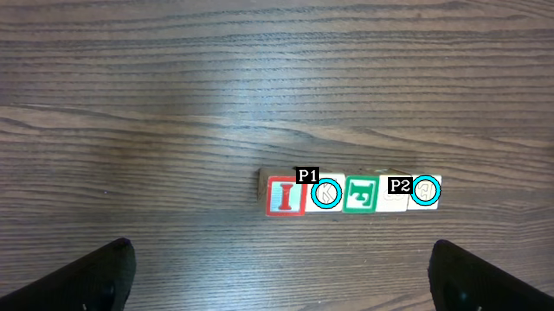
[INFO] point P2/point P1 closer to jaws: Point P1
